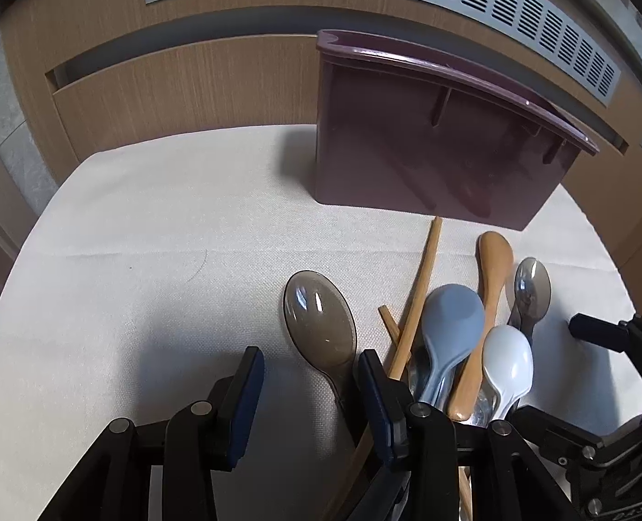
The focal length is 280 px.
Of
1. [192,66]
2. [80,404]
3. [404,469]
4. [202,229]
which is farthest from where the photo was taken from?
[192,66]

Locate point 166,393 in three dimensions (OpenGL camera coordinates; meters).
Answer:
(-0.070, -0.060, -0.104)

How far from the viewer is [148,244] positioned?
6.03 inches

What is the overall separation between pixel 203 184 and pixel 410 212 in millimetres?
149

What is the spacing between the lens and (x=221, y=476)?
86 mm

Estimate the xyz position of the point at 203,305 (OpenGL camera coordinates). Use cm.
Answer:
(-6.0, -2.2, -13.4)

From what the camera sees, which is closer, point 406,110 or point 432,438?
point 432,438

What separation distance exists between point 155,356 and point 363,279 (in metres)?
0.115

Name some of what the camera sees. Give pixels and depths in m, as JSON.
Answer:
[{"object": "dark handle", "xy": [530, 289], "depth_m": 0.152}, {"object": "white cloth-covered desk", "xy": [147, 246], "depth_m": 0.152}, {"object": "purple plastic utensil holder", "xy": [437, 153], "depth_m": 0.147}, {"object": "pale blue plastic spoon", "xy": [451, 323], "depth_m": 0.125}, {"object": "white plastic spoon", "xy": [506, 359], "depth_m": 0.117}, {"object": "light wooden spoon", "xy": [492, 282], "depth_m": 0.151}]

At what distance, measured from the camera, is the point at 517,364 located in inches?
4.49

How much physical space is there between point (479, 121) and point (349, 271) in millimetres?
114

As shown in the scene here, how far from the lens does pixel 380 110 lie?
0.418 feet

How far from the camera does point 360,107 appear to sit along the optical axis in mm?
127

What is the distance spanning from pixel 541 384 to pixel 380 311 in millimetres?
114

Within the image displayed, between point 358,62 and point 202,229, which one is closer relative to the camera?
point 358,62

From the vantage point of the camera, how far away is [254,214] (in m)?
0.175

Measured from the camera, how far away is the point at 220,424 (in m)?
0.068

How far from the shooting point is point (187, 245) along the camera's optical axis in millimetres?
155
